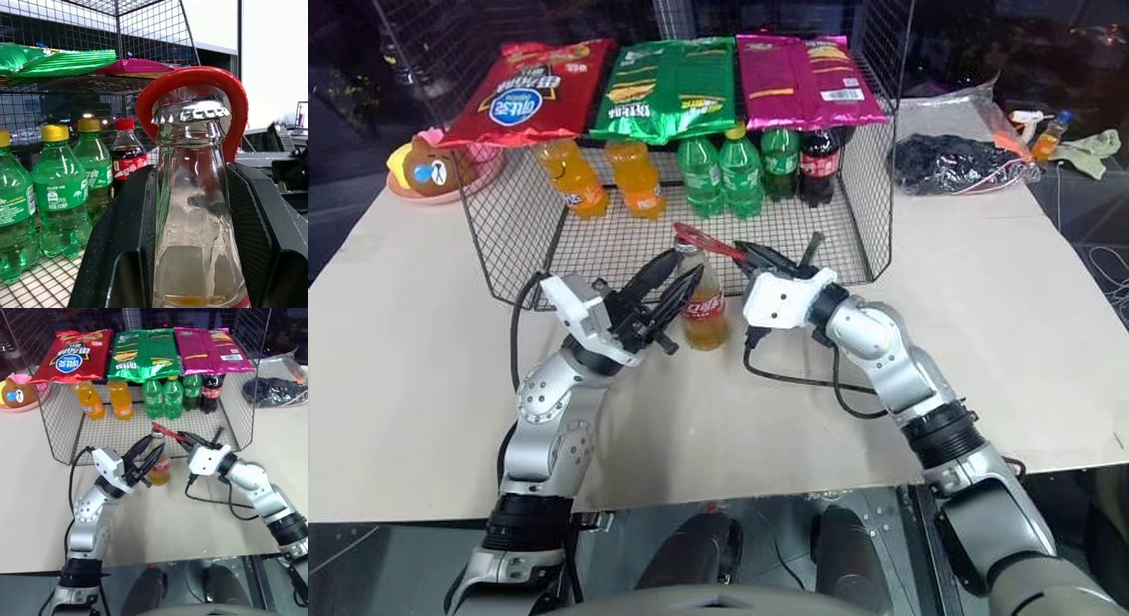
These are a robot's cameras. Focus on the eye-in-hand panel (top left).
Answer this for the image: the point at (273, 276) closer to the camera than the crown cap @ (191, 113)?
Yes.
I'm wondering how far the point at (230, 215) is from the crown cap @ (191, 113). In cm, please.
3.9 centimetres.
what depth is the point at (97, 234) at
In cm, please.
6.5 centimetres.
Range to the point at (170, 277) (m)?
0.094 metres.
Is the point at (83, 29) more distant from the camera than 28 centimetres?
Yes.
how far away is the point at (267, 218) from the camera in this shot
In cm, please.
6.1 centimetres.
